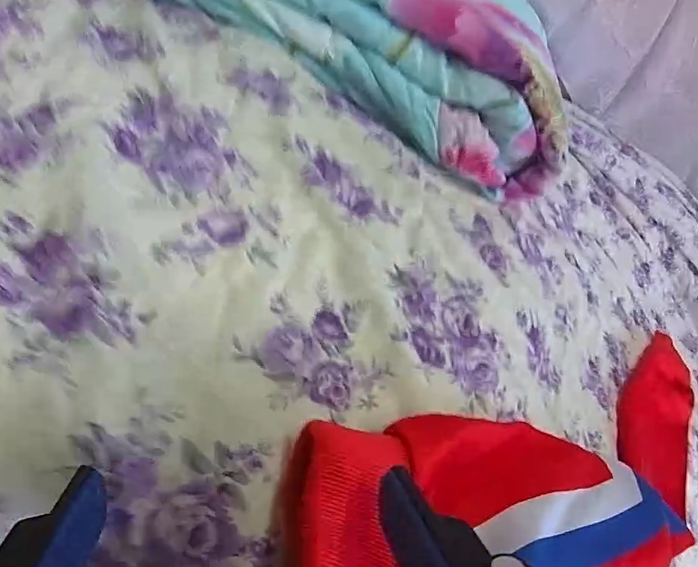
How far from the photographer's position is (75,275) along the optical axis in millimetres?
135

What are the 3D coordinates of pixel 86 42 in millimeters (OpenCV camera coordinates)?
(-135, -143, 208)

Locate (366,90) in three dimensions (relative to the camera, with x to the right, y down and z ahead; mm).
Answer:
(17, -132, 303)

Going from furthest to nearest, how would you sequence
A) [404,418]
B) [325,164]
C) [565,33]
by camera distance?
[565,33], [325,164], [404,418]

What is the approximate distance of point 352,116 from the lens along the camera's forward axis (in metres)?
0.287

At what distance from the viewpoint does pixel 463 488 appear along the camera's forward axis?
0.510 feet

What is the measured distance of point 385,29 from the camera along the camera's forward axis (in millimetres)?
286

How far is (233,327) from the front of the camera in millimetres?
161

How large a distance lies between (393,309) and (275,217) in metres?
0.066

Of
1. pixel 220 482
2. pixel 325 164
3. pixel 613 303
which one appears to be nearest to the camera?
pixel 220 482

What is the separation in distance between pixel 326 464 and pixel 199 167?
0.135 meters

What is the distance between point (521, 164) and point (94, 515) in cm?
32.9

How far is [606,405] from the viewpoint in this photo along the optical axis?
1.051 ft

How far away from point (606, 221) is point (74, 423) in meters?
0.611

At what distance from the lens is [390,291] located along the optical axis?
0.213m

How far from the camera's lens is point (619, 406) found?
33.6cm

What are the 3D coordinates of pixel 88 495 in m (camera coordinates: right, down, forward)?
(-0.056, 0.046, 0.083)

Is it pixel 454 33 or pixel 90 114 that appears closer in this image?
pixel 90 114

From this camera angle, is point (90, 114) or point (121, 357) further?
point (90, 114)

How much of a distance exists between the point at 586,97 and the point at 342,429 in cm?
70.1

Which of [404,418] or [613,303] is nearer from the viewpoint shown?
[404,418]

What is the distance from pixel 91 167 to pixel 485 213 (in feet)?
0.797

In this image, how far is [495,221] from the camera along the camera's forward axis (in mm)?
314
